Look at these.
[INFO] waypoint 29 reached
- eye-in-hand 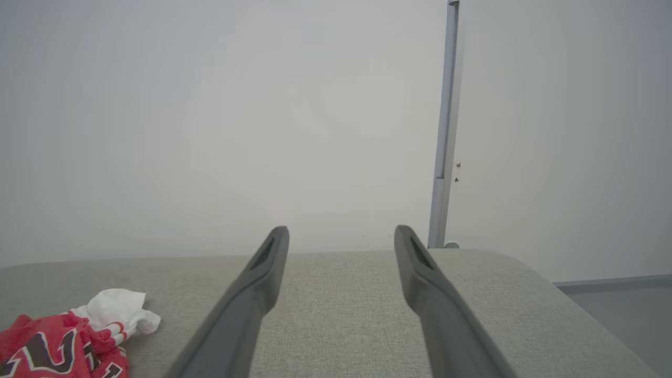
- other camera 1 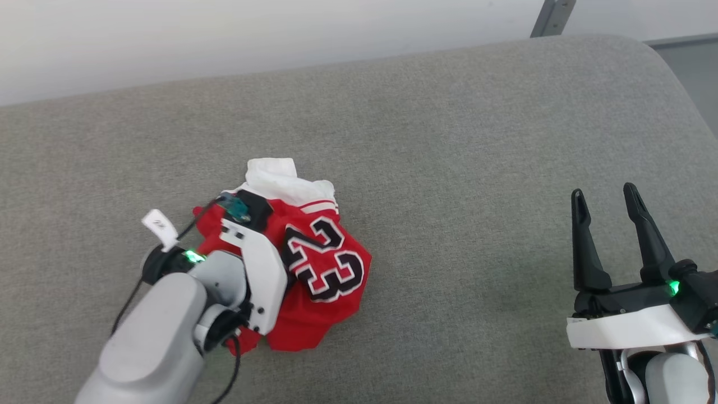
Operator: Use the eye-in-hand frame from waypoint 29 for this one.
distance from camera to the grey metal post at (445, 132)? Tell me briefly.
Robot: Depth: 62.8 centimetres.
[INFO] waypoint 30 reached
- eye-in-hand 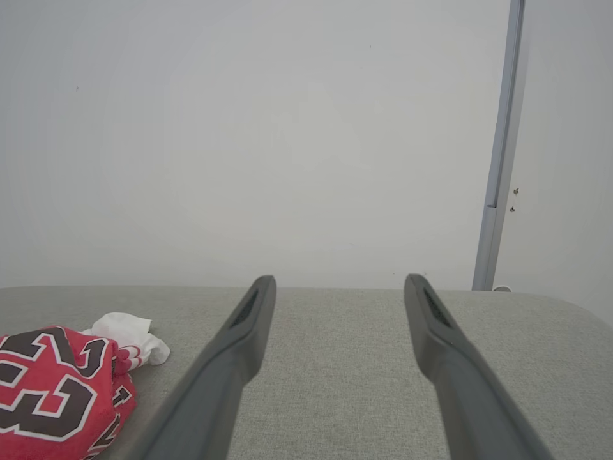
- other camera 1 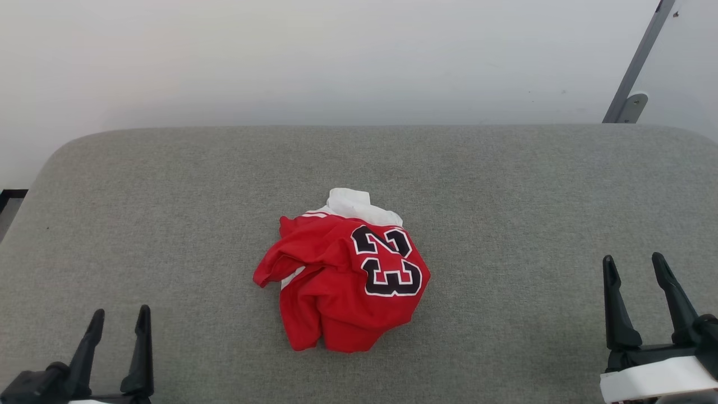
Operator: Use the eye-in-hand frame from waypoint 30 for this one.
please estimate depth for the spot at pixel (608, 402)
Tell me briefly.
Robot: Looks like 26.9 centimetres.
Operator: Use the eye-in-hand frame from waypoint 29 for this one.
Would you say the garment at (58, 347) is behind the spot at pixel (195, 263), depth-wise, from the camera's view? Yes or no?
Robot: no
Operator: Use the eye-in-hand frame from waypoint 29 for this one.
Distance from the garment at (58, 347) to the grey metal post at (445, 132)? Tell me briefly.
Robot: 70.7 centimetres or so.
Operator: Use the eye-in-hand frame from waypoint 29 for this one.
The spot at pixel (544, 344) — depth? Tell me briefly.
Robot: It's 28.6 centimetres away.
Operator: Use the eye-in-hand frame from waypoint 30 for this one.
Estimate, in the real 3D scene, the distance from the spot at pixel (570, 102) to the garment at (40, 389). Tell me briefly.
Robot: About 83.7 centimetres.
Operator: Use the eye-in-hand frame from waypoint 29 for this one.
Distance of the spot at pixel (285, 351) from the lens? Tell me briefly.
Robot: Close to 28.4 centimetres.
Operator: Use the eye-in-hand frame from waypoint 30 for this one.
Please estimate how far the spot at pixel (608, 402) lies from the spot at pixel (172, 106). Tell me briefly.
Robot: It's about 74.9 centimetres.
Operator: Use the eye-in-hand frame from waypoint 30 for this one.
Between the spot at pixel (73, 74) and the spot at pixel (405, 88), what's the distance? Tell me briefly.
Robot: Roughly 62.0 centimetres.
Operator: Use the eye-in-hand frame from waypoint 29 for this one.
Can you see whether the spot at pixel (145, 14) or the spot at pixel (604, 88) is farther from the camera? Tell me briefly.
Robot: My answer is the spot at pixel (604, 88).
